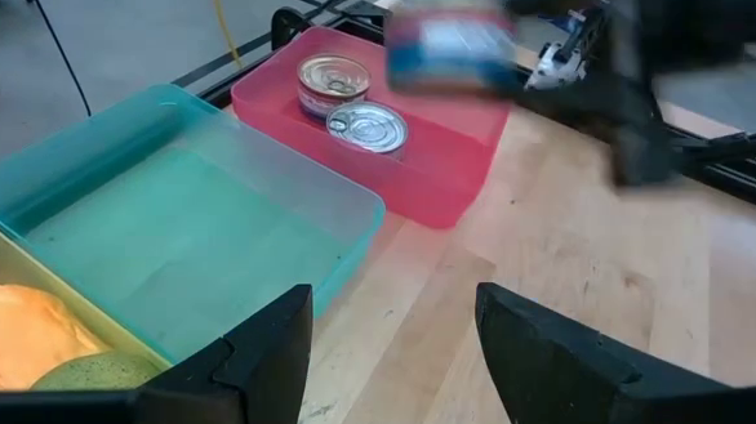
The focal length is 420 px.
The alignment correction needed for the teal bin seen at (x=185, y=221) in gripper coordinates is 16 cm to the left and 7 cm down.
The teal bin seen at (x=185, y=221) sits 31 cm from the gripper's fingertips.
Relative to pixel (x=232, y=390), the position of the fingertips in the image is higher.
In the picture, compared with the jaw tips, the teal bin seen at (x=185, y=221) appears higher.
